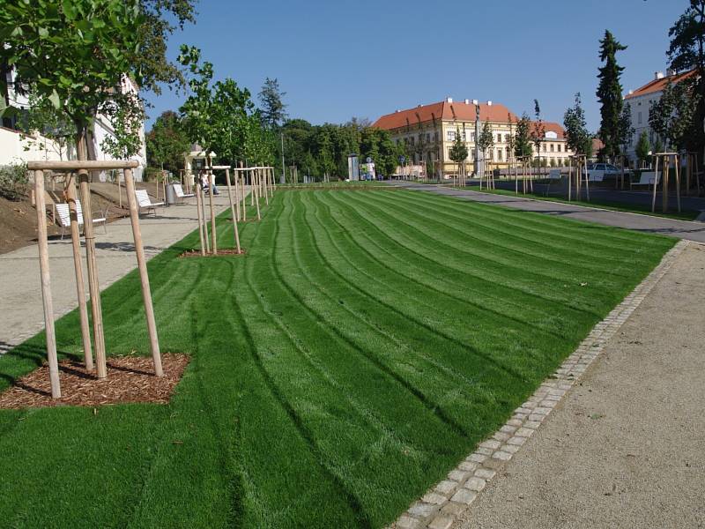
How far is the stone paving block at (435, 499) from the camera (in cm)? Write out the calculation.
Opposite edges: (424, 494), (445, 501)
True size ~ 13.1 cm
Apparent size = sqrt((445 - 424)**2 + (501 - 494)**2) = 22 px
Focal length ~ 620 px
Depth = focal length * true size / apparent size = 620 * 13.1 / 22 = 369.2 cm
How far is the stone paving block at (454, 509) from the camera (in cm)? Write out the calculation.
Opposite edges: (443, 507), (466, 509)
True size ~ 13.5 cm
Apparent size = sqrt((466 - 443)**2 + (509 - 507)**2) = 23 px
Depth = focal length * true size / apparent size = 620 * 13.5 / 23 = 363.9 cm
